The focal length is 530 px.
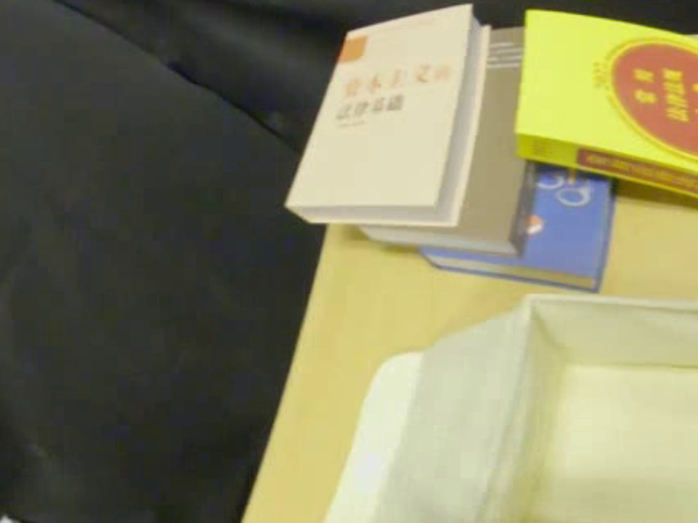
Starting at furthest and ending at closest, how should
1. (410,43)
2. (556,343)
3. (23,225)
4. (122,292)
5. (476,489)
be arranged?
(122,292) → (23,225) → (410,43) → (556,343) → (476,489)

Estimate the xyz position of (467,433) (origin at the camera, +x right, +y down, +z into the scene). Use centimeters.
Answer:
(8.3, 12.4, 32.8)

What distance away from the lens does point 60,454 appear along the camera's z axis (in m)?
0.684

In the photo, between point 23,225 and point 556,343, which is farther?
point 23,225

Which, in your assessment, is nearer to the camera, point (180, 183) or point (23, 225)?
point (23, 225)

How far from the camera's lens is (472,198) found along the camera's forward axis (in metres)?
0.433

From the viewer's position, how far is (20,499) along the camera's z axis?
0.632 m

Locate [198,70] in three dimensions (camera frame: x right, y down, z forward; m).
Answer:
(-0.226, -0.369, 0.803)

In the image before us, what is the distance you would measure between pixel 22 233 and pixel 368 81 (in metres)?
0.517

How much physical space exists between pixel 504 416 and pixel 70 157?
0.687 metres

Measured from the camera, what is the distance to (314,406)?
561 mm

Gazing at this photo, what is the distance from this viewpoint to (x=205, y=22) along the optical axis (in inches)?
27.54

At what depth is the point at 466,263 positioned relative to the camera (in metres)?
0.499

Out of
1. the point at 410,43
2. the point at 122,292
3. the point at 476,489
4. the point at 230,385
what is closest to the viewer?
the point at 476,489

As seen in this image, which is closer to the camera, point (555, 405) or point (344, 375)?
point (555, 405)

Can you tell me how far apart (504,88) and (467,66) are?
0.041 meters

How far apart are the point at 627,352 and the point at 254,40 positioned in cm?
67.6

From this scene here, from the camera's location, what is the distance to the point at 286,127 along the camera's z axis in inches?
36.30

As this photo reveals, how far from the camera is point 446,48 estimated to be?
497 mm

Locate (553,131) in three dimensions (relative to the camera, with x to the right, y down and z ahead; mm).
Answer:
(171, -122, 399)

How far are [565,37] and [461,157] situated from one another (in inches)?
7.34

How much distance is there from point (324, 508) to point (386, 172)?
373 mm

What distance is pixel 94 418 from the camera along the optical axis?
2.375 ft
